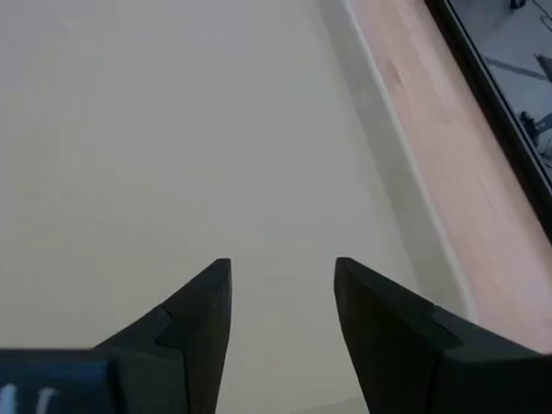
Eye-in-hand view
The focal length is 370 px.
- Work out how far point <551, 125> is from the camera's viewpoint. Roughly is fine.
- 97 in
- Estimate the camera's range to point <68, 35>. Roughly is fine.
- 9 in
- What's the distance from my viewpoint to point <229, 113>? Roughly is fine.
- 10 in
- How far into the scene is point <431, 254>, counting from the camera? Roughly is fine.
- 10 in
